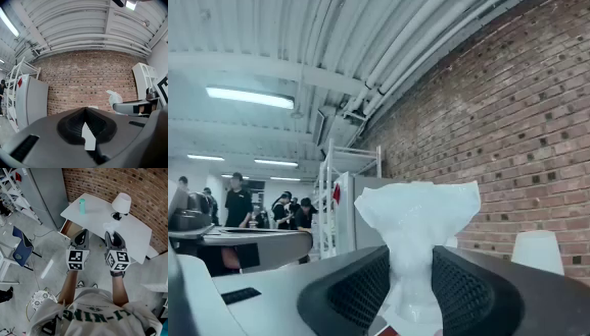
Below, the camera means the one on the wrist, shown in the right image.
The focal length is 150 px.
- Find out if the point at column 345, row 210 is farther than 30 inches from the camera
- yep
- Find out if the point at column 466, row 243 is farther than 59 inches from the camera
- nope
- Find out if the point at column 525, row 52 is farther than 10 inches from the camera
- yep
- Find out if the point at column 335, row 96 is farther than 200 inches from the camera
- nope
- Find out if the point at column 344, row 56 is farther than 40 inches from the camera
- yep
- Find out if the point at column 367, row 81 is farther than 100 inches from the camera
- nope
